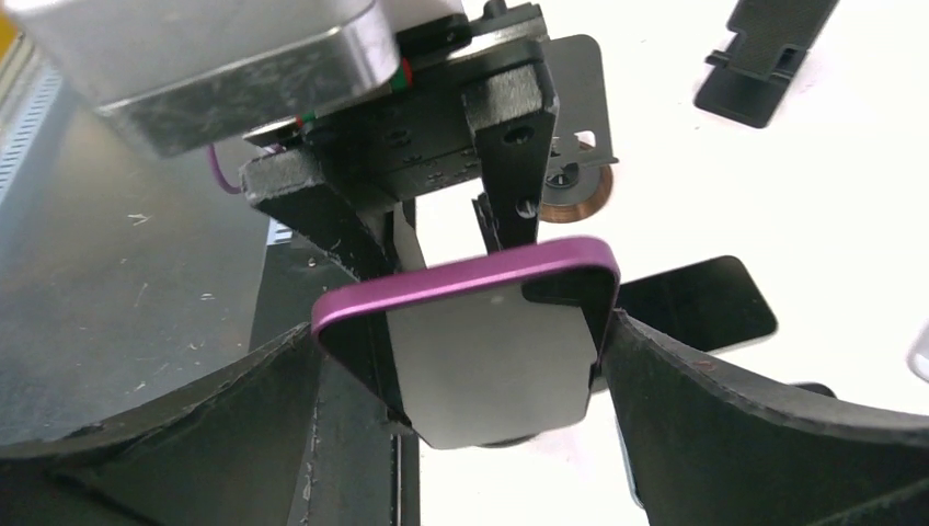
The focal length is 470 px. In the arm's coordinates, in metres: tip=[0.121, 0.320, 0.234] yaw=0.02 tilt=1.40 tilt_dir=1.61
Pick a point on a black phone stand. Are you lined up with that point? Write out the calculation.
Black phone stand: pixel (776, 26)
Going straight down, the gripper lands at: (461, 323)
Gap right in the picture ≈ 0.247 m
Gap up in the picture ≈ 0.306 m
Picture right, in the arm's axes = (cos(yaw), sin(yaw)) = (cos(0.02), sin(0.02)) = (1.000, 0.020)
Picture up, in the arm's axes = (-sin(yaw), cos(yaw)) = (-0.020, 1.000)
Move = gap right × picture right + gap up × picture up = 0.247 × (1.000, 0.020) + 0.306 × (-0.020, 1.000) = (0.241, 0.311) m
New position = tip + move = (0.121, 0.320) + (0.241, 0.311) = (0.362, 0.631) m
Distance to move = √(0.241² + 0.311²) = 0.393 m
Lined up (within 0.02 m)? 0.393 ≥ 0.02, so no
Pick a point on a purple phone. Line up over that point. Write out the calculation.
Purple phone: pixel (466, 339)
Going straight down, the gripper lands at: (461, 323)
Gap right in the picture ≈ 0.005 m
Gap up in the picture ≈ -0.015 m
Picture right, in the arm's axes = (cos(yaw), sin(yaw)) = (cos(0.02), sin(0.02)) = (1.000, 0.020)
Picture up, in the arm's axes = (-sin(yaw), cos(yaw)) = (-0.020, 1.000)
Move = gap right × picture right + gap up × picture up = 0.005 × (1.000, 0.020) + (-0.015) × (-0.020, 1.000) = (0.005, -0.015) m
New position = tip + move = (0.121, 0.320) + (0.005, -0.015) = (0.126, 0.305) m
Distance to move = √(0.005² + (-0.015)²) = 0.016 m
Already lined up (within 0.02 m)? 0.016 < 0.02, so yes
